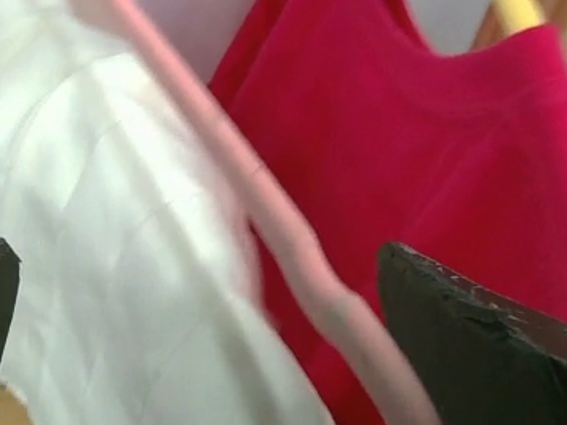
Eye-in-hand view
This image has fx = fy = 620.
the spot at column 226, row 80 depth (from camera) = 495 millimeters
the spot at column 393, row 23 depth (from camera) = 283 millimeters
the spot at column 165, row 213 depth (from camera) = 199 millimeters
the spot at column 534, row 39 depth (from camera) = 191 millimeters
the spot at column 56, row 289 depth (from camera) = 230 millimeters
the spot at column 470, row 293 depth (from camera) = 119 millimeters
